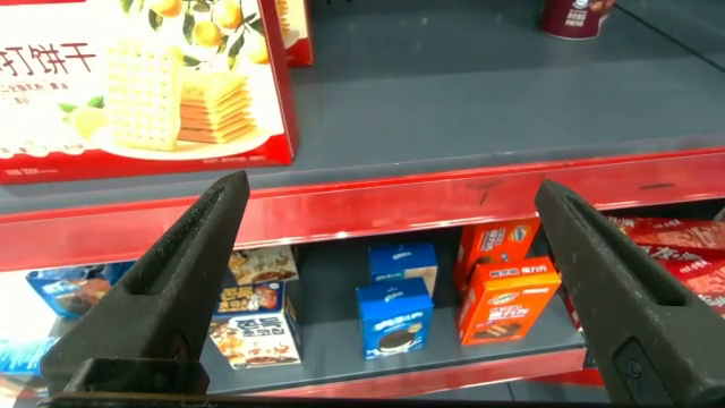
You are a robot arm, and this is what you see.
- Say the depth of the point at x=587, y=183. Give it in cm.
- 26.4 cm.
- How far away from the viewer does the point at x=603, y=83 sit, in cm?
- About 32.8 cm.
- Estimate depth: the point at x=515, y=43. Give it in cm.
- Looks like 38.2 cm.
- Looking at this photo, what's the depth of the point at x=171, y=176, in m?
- About 0.229 m.
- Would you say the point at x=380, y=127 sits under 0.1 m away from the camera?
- nope
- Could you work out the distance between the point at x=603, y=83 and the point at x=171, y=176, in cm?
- ~35.9 cm
